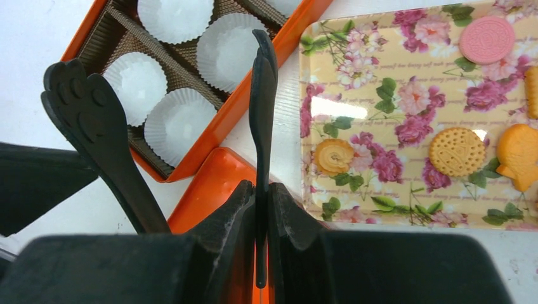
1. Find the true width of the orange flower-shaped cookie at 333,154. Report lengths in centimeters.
3.9
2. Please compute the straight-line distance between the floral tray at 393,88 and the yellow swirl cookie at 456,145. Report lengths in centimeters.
8.3
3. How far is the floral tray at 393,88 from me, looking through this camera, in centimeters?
28.5
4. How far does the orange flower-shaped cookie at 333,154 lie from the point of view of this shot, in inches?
11.8
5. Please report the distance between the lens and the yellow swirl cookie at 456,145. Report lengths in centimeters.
26.3
